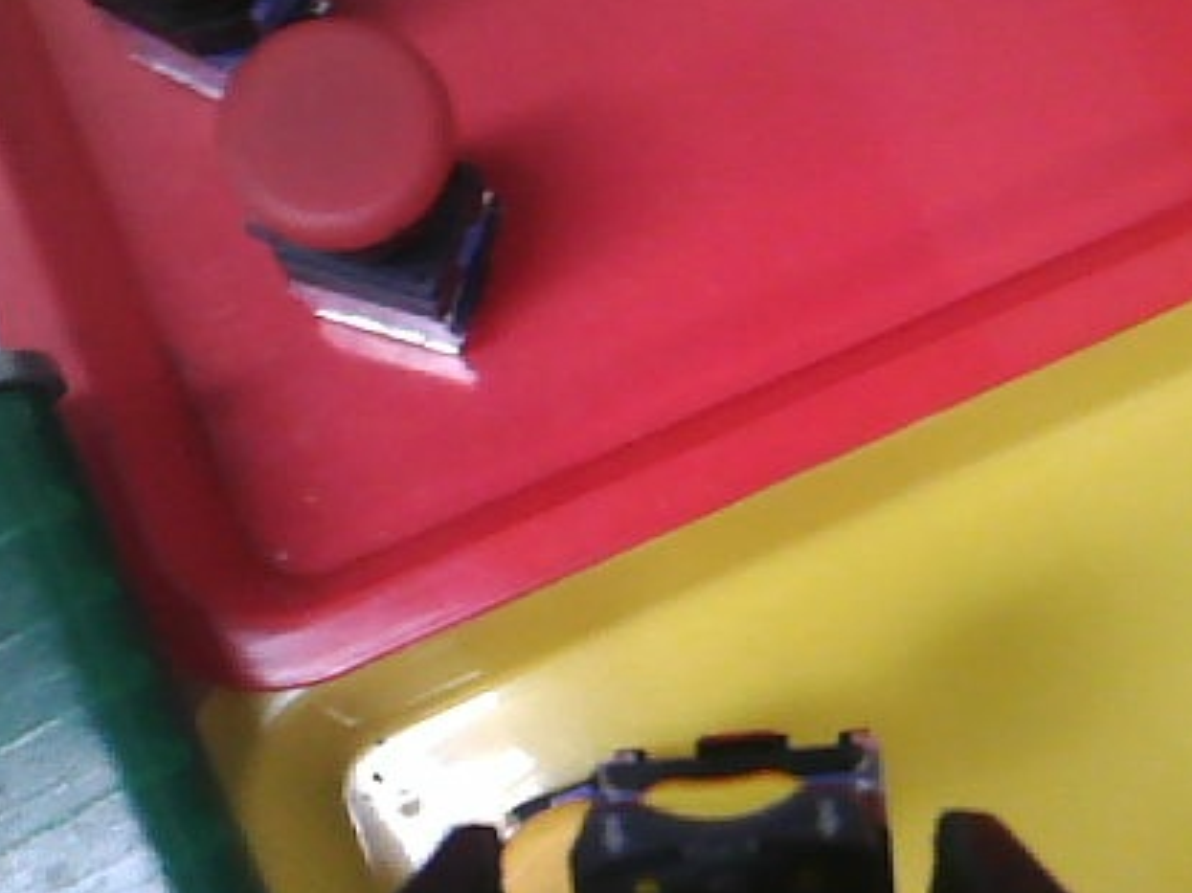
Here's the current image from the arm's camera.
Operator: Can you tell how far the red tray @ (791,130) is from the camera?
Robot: Relative to the camera, the red tray @ (791,130) sits at a depth of 32 centimeters.
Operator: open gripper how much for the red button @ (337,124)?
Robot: The red button @ (337,124) is approximately 4 centimeters in width.
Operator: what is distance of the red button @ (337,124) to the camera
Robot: The distance from the camera to the red button @ (337,124) is 23 centimeters.
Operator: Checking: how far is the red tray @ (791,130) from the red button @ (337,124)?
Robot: A string stretched from the red tray @ (791,130) to the red button @ (337,124) would measure 12 centimeters.
